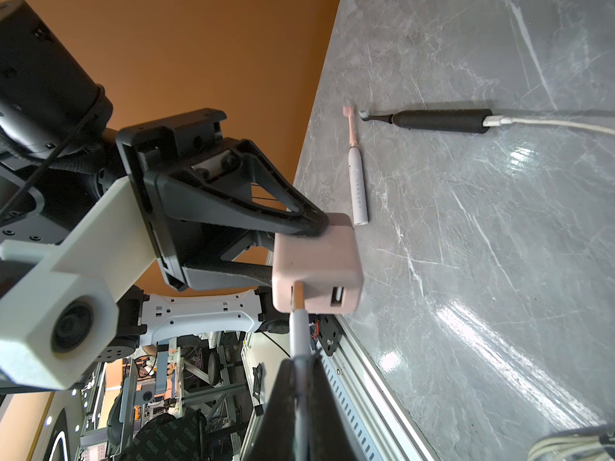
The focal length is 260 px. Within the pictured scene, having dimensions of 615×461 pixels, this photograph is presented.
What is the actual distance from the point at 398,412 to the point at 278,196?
1.277 feet

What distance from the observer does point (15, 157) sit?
15.6 cm

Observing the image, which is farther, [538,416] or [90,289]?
[538,416]

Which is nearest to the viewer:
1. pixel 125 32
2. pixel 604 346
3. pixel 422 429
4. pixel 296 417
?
pixel 296 417

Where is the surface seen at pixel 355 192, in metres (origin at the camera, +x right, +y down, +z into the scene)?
(0.084, -0.064, 0.461)

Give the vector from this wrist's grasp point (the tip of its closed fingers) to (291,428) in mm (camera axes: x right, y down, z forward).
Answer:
(-2, -3, -31)

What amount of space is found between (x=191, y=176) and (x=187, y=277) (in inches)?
2.41

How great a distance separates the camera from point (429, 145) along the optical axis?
1.180 feet

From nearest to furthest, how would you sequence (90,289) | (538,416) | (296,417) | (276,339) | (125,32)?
(296,417), (90,289), (538,416), (125,32), (276,339)

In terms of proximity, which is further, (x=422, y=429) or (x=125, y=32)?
(x=125, y=32)

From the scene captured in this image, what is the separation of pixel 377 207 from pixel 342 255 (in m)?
0.34

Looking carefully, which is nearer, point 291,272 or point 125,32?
point 291,272

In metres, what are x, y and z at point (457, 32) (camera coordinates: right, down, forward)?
(0.193, -0.237, 0.331)

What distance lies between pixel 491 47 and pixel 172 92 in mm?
578

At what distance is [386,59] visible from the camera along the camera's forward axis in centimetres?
43.7

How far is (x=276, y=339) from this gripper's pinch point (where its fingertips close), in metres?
0.71

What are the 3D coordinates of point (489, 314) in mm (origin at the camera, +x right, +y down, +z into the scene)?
(199, 86, 288)

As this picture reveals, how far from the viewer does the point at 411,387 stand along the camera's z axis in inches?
14.53

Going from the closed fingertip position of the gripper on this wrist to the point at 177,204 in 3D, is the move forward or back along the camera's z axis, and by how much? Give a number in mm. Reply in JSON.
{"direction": "forward", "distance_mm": 30}

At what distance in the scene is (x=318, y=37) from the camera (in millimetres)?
620

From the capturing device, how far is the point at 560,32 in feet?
0.81

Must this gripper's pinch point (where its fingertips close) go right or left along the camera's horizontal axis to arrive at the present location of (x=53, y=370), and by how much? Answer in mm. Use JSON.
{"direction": "left", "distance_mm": 84}

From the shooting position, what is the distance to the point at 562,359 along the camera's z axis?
9.35 inches

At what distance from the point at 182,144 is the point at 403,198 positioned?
33.4cm

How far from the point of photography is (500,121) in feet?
0.90

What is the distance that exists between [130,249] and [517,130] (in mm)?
359

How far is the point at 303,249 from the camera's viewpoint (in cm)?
12.0
